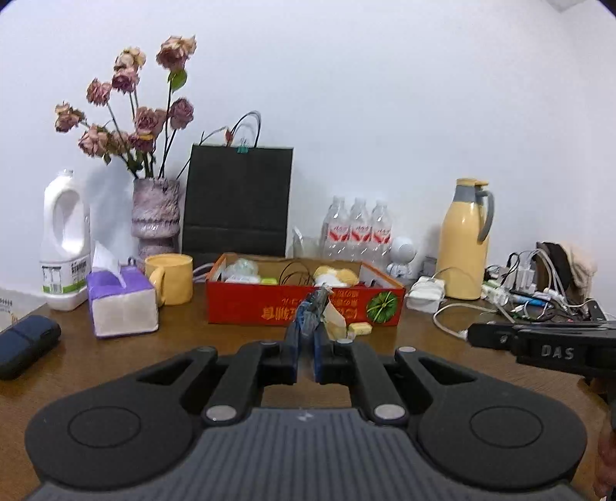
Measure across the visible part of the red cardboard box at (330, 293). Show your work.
Physical span ≈ 31.9 cm
Opposite edges: (205, 287), (403, 297)
Apparent span = √((403 − 205)² + (297 − 287)²) = 198 px
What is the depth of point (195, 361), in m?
0.083
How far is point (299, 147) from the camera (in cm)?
74.4
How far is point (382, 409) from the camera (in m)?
0.060
